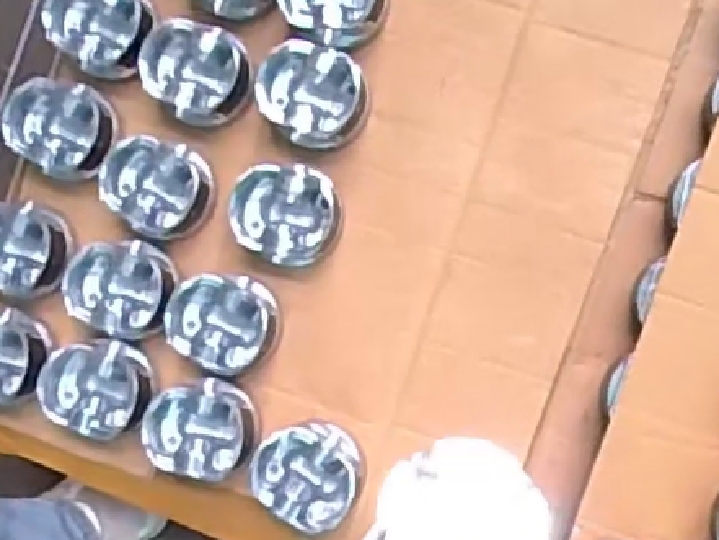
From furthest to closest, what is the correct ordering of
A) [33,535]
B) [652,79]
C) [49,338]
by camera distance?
[33,535] → [49,338] → [652,79]

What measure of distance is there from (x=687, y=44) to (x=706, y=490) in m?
0.372

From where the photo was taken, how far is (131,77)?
81.0 cm

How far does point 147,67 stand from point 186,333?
0.717 feet

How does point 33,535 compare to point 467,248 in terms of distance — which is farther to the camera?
point 33,535

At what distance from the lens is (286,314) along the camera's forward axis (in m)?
0.799

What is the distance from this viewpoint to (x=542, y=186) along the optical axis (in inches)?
30.29

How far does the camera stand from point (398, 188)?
79.3cm

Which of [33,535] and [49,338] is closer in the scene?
[49,338]

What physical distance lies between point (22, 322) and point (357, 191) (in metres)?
0.305

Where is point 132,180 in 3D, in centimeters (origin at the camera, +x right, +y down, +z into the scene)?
(-19.0, -7.5, 80.9)

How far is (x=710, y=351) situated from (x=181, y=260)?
1.446 ft

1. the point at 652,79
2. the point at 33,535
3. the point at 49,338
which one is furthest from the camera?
the point at 33,535

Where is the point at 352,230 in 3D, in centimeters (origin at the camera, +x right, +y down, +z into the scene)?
(-0.5, -3.3, 79.7)

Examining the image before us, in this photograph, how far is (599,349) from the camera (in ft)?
2.697

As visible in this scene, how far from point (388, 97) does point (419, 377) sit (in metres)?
0.234

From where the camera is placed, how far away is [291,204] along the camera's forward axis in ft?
2.586

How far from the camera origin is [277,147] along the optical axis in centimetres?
81.6

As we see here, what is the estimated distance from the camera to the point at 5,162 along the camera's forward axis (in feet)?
2.769

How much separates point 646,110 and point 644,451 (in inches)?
10.75

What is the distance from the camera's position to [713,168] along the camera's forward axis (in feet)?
2.465

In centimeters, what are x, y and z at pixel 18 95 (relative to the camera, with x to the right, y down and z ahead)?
(-28.3, -14.5, 80.4)
